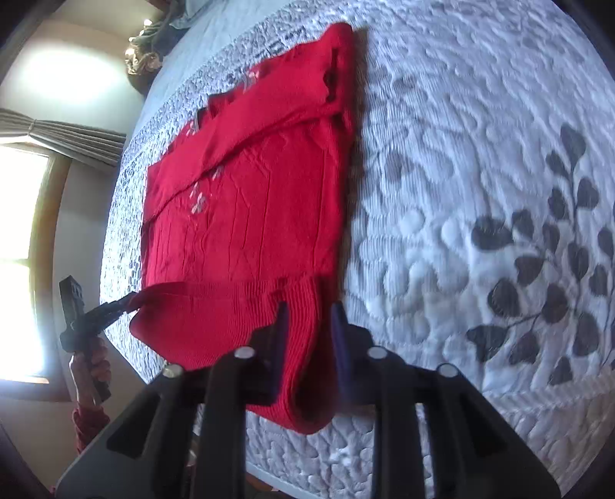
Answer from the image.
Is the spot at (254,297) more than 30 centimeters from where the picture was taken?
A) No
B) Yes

A

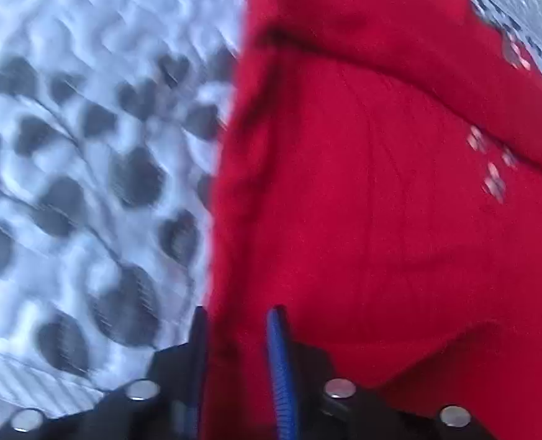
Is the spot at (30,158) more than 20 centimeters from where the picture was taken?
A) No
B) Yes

A

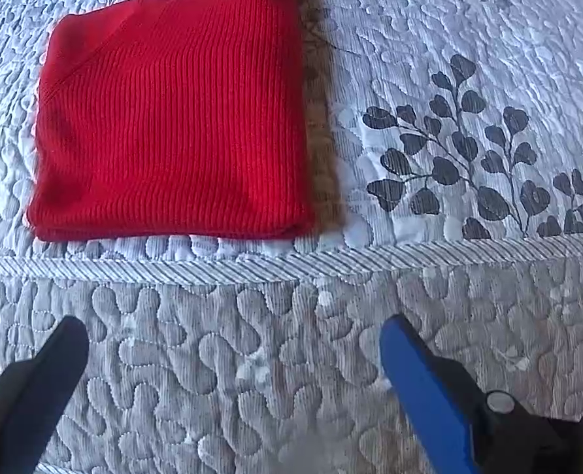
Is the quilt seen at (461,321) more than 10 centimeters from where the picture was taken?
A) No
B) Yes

B

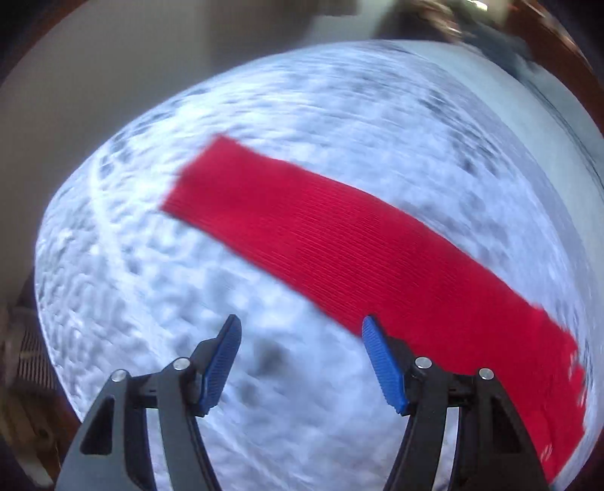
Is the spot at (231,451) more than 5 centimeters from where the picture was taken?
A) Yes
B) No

A

